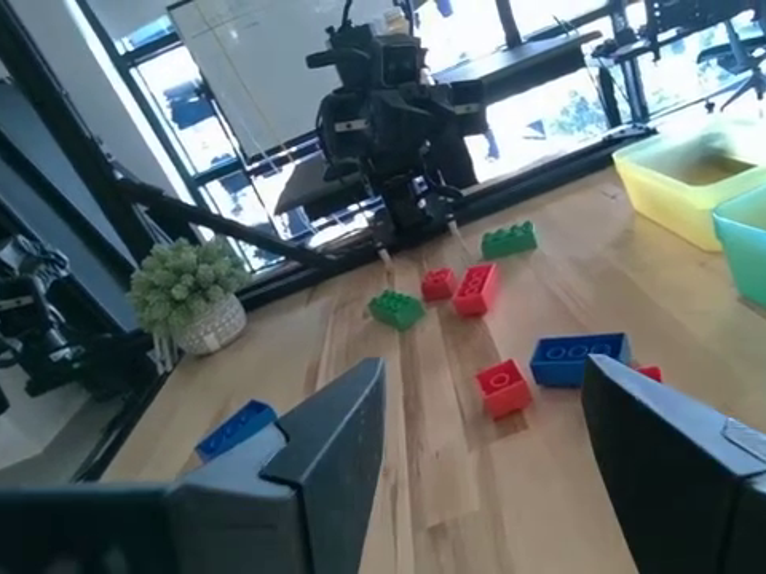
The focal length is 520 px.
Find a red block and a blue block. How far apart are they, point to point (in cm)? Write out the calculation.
Red block: at (506, 396), depth ≈ 36.2 cm
Blue block: at (560, 353), depth ≈ 37.9 cm
Difference across the image ≈ 5.0 cm
Depth difference = 37.9 - 36.2 = 1.7 cm
Total distance = sqrt(difference across the image^2 + depth difference^2) = sqrt(5.0^2 + 1.7^2) = 5.3 cm
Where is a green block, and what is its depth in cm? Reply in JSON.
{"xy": [396, 310], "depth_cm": 54.4}
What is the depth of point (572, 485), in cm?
29.6
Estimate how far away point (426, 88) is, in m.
0.56
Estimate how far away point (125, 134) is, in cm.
300.7
